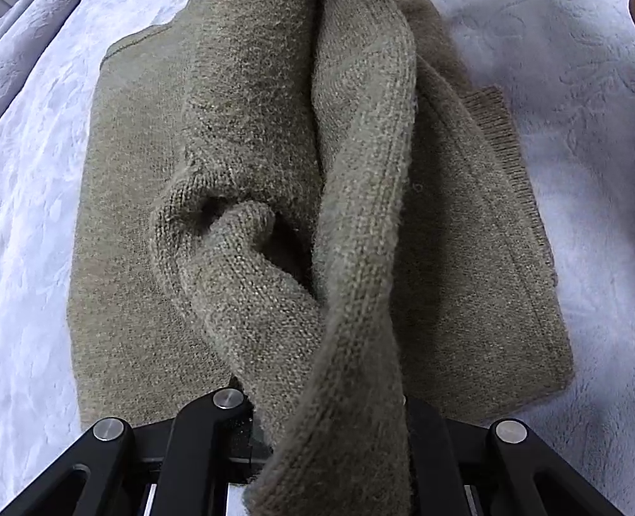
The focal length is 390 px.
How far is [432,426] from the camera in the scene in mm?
75

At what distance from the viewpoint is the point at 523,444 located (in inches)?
2.62

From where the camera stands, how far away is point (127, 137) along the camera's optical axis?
17.9 centimetres

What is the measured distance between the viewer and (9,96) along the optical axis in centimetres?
40.4

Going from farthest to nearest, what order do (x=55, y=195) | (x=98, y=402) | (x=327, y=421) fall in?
(x=55, y=195) > (x=98, y=402) > (x=327, y=421)

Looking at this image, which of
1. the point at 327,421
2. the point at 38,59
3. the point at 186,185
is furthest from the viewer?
the point at 38,59

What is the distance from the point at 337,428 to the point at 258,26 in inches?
4.48

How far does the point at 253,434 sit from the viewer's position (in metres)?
0.076

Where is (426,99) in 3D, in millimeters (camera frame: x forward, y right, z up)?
(138, 43, 61)

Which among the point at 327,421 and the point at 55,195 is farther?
the point at 55,195

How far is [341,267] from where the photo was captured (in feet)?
0.263

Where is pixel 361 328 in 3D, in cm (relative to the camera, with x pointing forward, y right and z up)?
(7.3, 0.8, -1.4)

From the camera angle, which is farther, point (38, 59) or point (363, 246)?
point (38, 59)

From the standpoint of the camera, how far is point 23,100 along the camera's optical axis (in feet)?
1.194

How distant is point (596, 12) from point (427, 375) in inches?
8.16

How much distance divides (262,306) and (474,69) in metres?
0.155

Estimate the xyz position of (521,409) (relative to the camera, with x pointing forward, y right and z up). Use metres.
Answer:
(0.112, 0.069, -0.053)

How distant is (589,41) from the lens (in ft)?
0.459

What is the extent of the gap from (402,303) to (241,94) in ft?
0.276

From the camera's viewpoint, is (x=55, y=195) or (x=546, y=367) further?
(x=55, y=195)

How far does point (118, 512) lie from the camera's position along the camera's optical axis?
54 millimetres

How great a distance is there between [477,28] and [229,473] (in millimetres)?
215

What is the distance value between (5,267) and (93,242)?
0.726 feet
